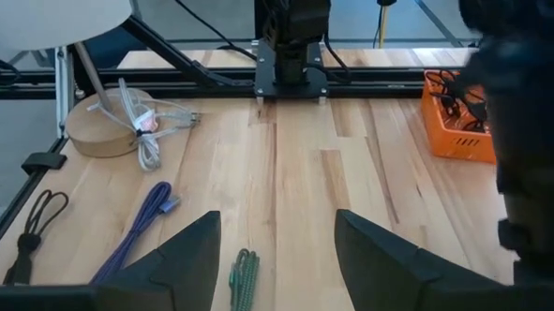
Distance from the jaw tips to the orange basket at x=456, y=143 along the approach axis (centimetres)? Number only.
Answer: 29.5
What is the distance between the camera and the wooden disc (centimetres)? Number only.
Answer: 43.5
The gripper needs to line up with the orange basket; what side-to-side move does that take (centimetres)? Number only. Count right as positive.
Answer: 26.4
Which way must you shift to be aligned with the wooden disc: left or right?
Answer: left
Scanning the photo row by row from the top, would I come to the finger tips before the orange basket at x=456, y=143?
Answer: no
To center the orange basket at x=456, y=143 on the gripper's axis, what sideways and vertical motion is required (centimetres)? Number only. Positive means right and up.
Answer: [26.4, -5.2]
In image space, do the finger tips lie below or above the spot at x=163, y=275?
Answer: above
